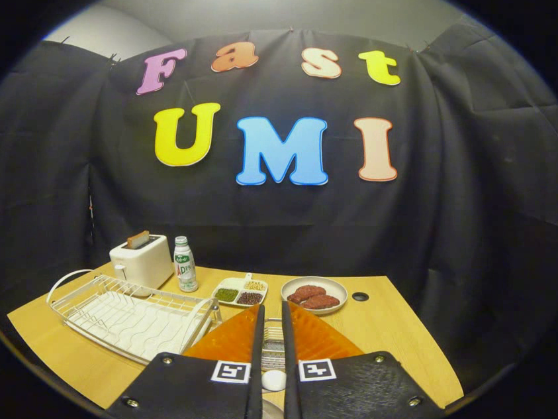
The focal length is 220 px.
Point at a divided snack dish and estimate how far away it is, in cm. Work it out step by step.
Pixel: (241, 292)
Edges: (216, 290), (267, 290)
Span in the image = 267 - 216 = 51 px
Actual span ≈ 15.7 cm
Depth = focal length · actual span / span in the image = 220 · 15.7 / 51 = 67.7 cm
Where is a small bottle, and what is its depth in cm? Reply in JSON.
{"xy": [185, 263], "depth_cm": 58.6}
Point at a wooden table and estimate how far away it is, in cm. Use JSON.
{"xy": [396, 343], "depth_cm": 37.0}
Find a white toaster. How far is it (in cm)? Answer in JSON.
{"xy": [142, 260], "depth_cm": 51.8}
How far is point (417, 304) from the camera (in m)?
0.803
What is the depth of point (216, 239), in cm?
86.6
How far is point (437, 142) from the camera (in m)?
0.677
